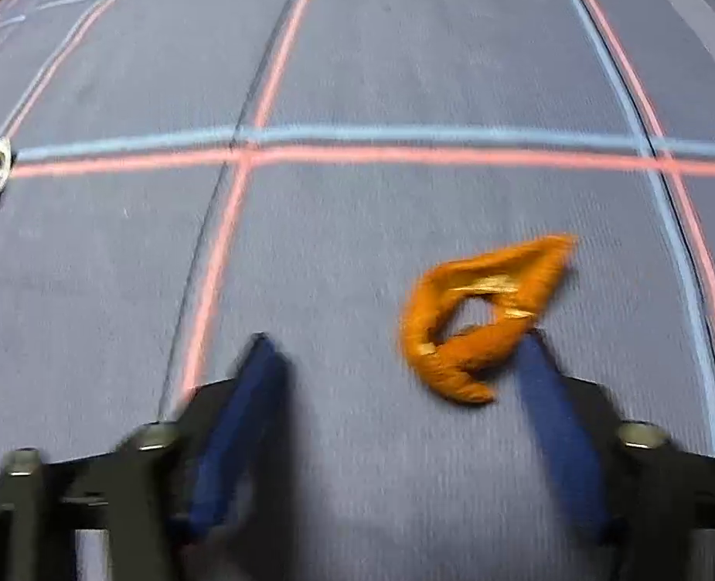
### Can the camera see the orange peel-like scrap right now? (yes/no)
Yes

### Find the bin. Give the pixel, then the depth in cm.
I don't see the bin anywhere in the frame.

